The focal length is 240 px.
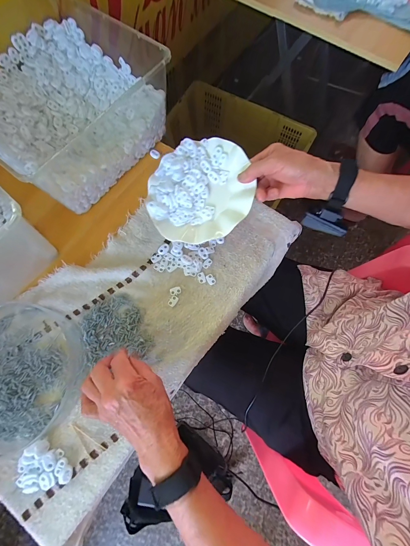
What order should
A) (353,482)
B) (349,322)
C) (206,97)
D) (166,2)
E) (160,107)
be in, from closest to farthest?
(353,482), (349,322), (160,107), (166,2), (206,97)

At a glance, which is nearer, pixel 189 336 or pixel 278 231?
pixel 189 336

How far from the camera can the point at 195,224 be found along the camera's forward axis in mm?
412

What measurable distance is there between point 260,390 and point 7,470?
400 mm

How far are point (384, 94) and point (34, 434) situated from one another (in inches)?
39.75

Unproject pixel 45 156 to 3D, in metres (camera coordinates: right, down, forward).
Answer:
(-0.287, -0.209, 0.438)

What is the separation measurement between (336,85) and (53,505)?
146.0 centimetres

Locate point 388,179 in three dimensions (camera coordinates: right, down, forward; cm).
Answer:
(27.2, -13.9, 36.2)

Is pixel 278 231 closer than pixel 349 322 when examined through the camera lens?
No

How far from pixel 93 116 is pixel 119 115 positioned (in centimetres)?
5.2

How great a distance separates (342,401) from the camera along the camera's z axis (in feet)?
1.084

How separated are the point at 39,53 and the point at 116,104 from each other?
0.514 ft

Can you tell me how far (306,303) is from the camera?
0.475m

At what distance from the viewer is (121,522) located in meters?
0.735

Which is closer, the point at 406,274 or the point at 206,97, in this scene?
the point at 406,274

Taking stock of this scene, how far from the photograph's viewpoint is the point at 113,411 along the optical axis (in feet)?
0.944

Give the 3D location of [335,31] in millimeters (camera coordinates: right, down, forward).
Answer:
(279, -515, 522)

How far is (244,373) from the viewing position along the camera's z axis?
44.8 centimetres

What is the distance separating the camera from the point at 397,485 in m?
0.208

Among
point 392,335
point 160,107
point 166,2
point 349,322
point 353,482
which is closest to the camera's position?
point 353,482

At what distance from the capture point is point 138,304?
0.409 m

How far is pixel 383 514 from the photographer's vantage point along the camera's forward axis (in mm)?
213

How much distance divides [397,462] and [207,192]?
0.404m
